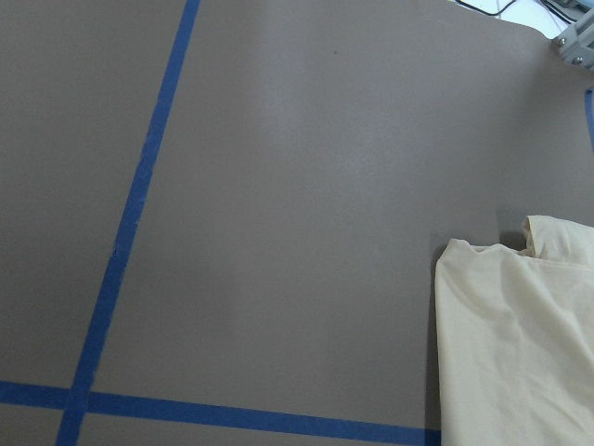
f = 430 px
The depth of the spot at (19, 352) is 22 centimeters.
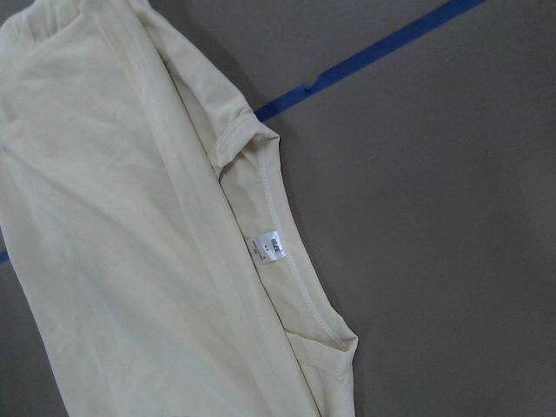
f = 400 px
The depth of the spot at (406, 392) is 27 centimeters.
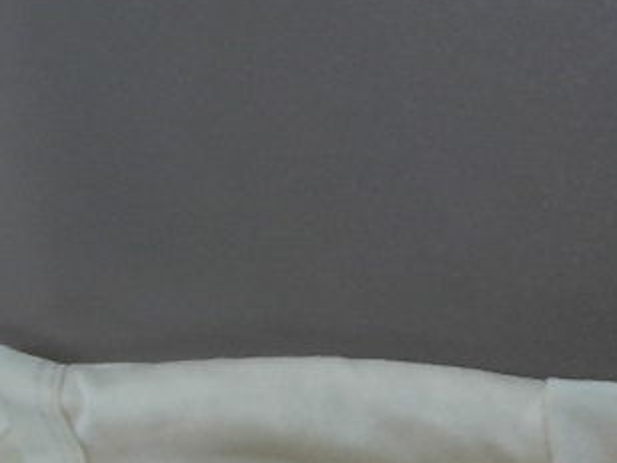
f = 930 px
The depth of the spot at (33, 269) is 24 centimeters.
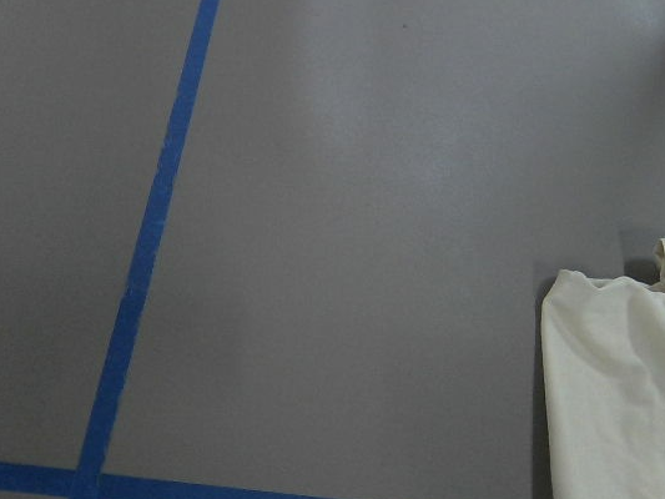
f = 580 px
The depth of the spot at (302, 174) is 31 centimeters.
